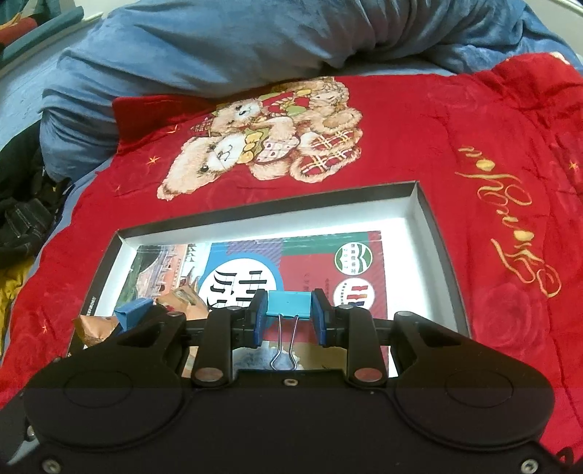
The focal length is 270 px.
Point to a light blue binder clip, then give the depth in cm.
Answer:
(289, 305), 13.3 cm

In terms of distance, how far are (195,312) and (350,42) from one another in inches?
19.60

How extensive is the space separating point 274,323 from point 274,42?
429 millimetres

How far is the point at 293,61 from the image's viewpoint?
422 mm

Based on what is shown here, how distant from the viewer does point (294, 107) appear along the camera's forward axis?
16.40 inches

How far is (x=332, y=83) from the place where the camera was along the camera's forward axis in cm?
44.2

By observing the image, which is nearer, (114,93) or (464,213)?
(464,213)

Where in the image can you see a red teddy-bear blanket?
(419,139)

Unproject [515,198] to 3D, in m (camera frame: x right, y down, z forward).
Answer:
(0.221, -0.031, 0.198)

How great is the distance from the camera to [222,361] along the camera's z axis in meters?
0.062

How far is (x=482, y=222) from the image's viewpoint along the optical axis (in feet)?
0.647

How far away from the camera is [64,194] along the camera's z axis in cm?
45.7

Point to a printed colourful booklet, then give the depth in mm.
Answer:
(313, 255), 219 mm

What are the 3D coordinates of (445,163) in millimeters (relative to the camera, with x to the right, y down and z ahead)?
(168, -73, 255)

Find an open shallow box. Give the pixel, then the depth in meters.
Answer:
(426,219), 0.187 meters

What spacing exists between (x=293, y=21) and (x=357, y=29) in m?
0.120

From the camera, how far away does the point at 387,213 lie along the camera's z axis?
0.220 m

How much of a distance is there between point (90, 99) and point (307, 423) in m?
0.621

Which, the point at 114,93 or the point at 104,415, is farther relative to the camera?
the point at 114,93

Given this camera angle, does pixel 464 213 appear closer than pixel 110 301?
Yes

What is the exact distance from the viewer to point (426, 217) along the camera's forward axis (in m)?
0.189
